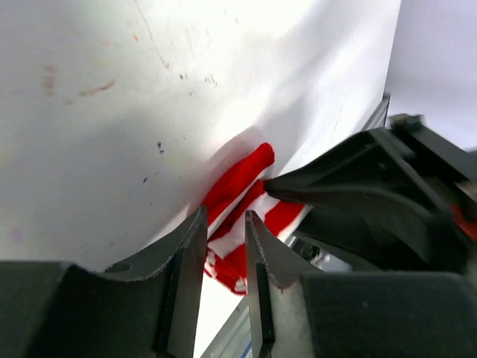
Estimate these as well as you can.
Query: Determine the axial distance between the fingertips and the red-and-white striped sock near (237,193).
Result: approx. 1.1 inches
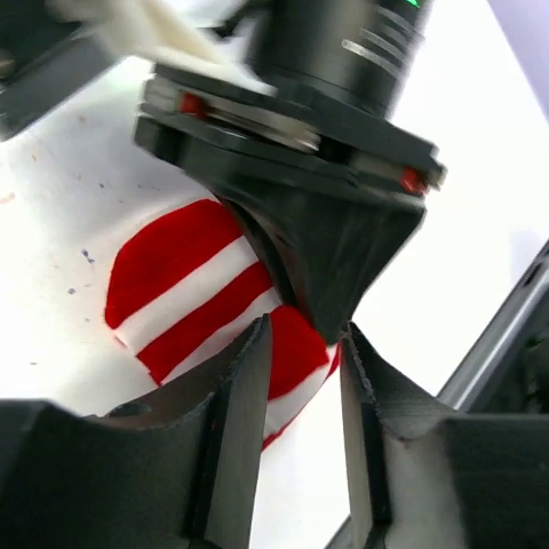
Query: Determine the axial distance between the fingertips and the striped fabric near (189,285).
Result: approx. 1.7 inches
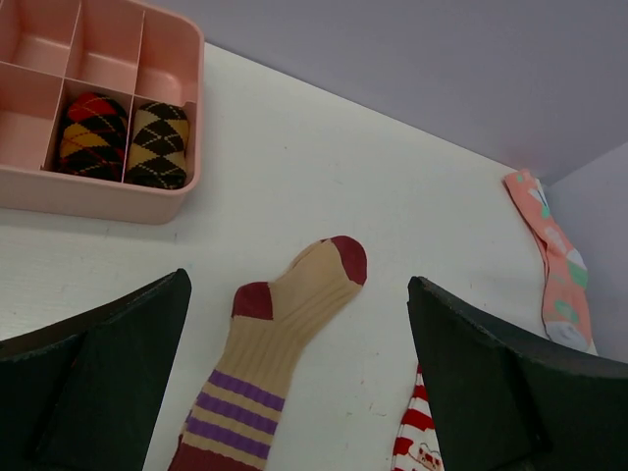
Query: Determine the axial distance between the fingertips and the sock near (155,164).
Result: approx. 7.7 inches
